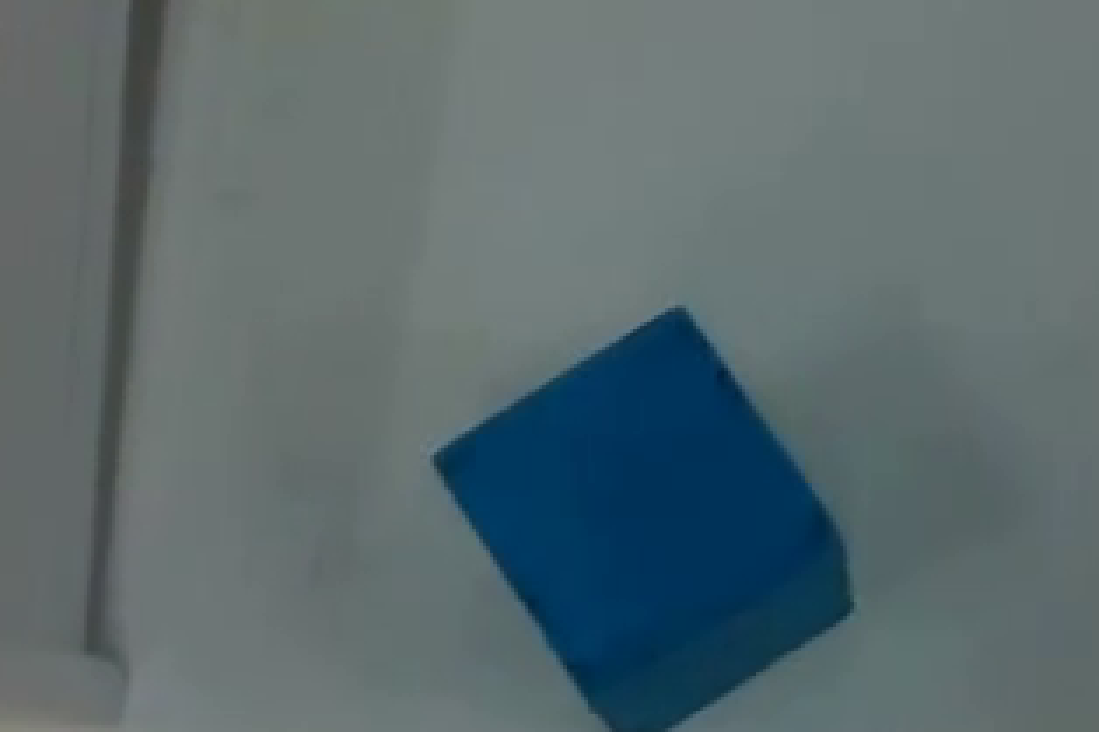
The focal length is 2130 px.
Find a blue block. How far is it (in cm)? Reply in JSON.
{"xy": [645, 520], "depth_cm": 33.9}
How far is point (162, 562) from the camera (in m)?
0.40
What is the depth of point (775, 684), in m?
0.38
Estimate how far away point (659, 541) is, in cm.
33.8
